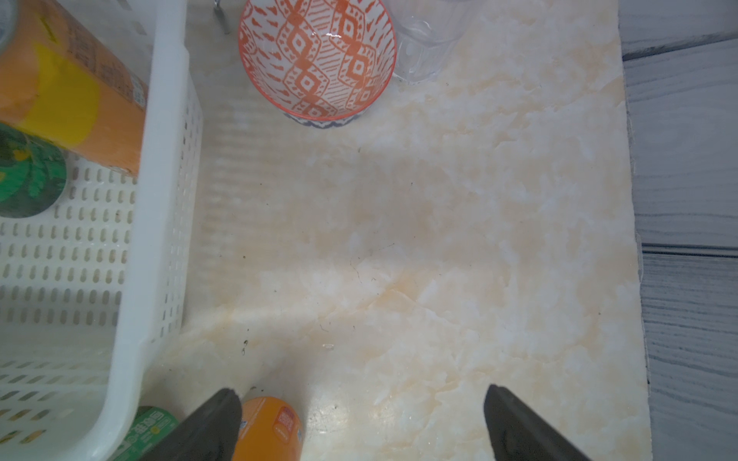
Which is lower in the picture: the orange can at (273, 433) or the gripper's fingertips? The orange can at (273, 433).
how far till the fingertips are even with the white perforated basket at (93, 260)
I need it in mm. 118 mm.
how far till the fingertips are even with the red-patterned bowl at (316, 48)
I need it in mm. 217 mm.
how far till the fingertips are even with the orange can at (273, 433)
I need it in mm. 41 mm.
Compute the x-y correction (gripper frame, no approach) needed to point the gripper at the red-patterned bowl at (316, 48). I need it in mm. Left 45 mm, up 129 mm.
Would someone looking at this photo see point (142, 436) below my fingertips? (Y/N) Y.
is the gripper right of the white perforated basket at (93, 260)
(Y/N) Y.
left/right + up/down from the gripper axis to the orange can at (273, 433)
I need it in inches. Left 2.5 in, down 4.0 in.
